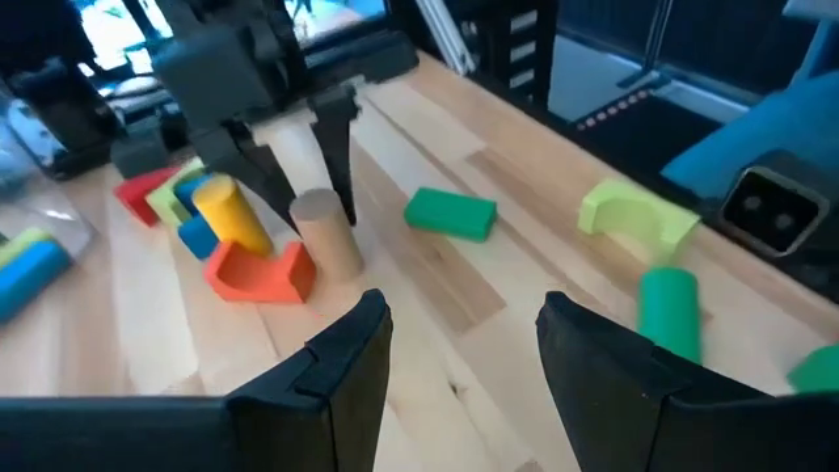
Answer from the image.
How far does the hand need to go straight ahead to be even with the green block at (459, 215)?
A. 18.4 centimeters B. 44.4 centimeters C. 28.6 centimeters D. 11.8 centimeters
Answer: A.
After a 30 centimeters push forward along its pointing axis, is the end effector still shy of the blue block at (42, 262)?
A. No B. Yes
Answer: A.
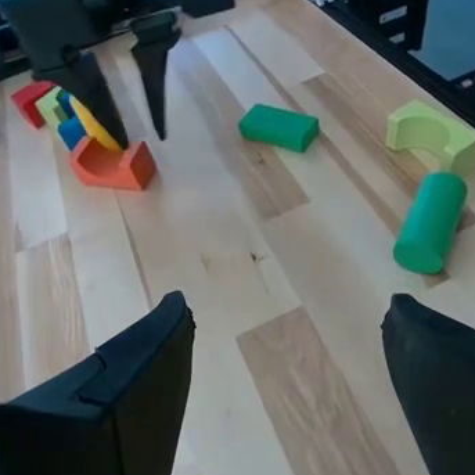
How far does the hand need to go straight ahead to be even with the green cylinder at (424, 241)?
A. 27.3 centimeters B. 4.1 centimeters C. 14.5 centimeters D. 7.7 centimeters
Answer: C.
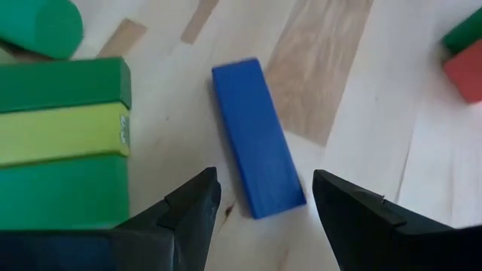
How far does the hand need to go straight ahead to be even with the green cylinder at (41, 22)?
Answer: 2.5 centimeters.
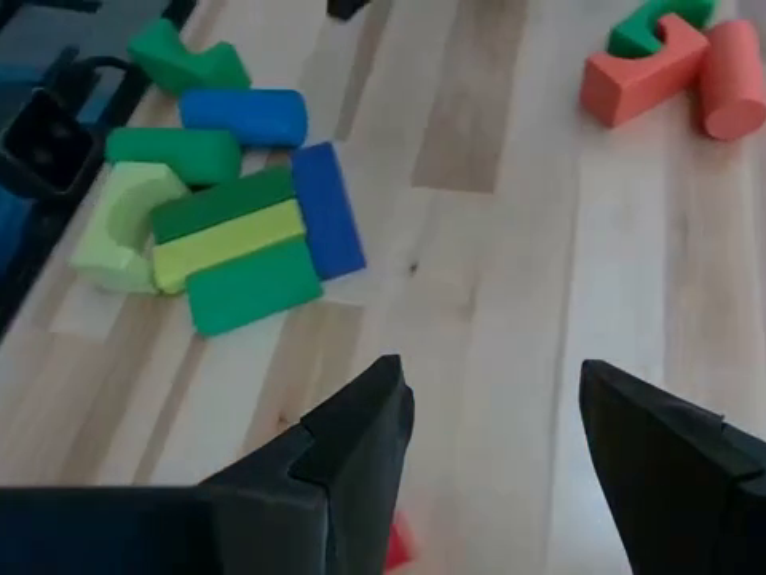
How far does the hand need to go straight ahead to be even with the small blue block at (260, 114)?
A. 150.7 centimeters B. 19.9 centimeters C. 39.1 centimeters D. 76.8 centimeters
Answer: B.
